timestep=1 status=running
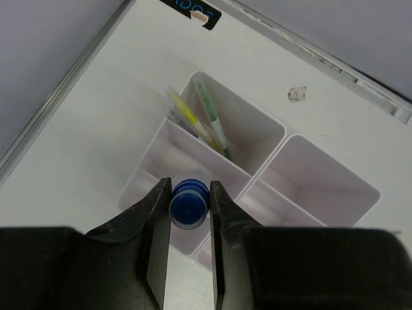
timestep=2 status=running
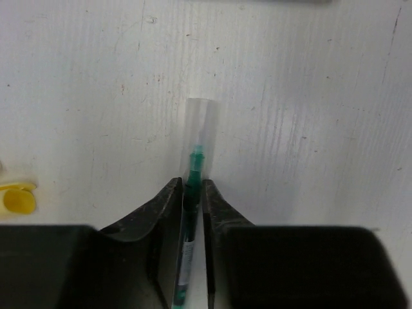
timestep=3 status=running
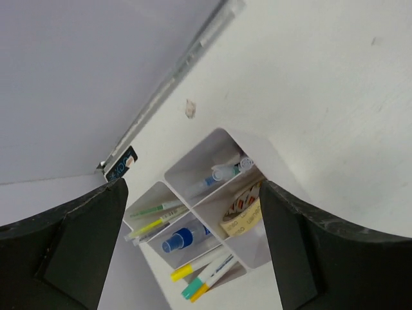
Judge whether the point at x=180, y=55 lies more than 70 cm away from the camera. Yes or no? No
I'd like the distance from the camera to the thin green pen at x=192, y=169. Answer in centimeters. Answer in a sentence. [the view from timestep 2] The camera sees the thin green pen at x=192, y=169 at a depth of 14.8 cm.
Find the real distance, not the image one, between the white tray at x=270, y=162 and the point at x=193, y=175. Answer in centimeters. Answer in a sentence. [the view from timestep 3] The direct distance between the white tray at x=270, y=162 and the point at x=193, y=175 works out to 9.4 cm.
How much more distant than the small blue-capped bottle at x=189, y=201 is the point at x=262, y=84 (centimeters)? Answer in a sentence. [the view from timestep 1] The point at x=262, y=84 sits deeper in the scene than the small blue-capped bottle at x=189, y=201, by 23.5 cm.
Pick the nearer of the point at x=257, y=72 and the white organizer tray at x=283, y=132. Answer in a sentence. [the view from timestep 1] The nearer to the camera, of the point at x=257, y=72 and the white organizer tray at x=283, y=132, is the white organizer tray at x=283, y=132.
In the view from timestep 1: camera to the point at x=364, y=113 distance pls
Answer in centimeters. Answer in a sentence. The image puts the point at x=364, y=113 at a depth of 36.5 cm.
